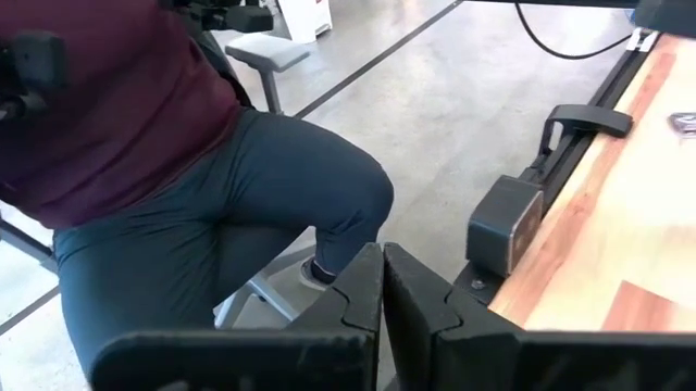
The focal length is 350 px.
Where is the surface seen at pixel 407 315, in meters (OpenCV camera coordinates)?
(0.013, 0.025, 0.074)

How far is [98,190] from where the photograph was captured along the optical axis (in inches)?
20.23

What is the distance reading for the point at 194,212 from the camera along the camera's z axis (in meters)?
0.61

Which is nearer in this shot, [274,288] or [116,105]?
[116,105]

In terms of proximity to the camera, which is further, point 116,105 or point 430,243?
point 430,243

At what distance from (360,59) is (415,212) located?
55.92 inches

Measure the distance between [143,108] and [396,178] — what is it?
1.11 m

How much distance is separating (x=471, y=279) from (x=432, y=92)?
181.6cm

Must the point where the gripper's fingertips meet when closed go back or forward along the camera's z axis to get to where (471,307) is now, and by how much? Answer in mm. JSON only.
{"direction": "back", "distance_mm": 44}

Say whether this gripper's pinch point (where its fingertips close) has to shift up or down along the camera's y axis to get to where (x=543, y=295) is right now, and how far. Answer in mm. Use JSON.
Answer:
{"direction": "down", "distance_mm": 43}

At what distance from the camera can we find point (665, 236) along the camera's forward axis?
0.23 m

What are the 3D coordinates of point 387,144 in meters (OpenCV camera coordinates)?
(0.189, -0.241, 1.656)

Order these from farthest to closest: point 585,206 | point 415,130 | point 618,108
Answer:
1. point 415,130
2. point 618,108
3. point 585,206

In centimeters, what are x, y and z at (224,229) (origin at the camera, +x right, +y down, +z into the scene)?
(-24.0, 6.5, 68.7)

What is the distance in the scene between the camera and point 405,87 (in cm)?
199.3

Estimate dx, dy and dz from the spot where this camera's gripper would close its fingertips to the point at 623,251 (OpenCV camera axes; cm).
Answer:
(16.6, 1.7, 11.4)

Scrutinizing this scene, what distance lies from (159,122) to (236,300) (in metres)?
0.68

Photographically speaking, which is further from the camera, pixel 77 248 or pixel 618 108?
pixel 77 248

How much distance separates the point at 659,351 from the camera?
0.112 ft

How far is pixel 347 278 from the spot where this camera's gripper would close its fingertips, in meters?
0.03

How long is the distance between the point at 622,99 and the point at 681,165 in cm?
9.4

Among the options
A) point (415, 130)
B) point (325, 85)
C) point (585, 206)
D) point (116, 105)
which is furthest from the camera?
point (325, 85)

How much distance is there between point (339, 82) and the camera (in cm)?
219.2

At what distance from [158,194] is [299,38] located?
2.50m

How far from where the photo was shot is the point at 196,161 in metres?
0.61

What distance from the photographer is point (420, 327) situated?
0.07 m

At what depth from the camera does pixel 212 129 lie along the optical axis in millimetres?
617
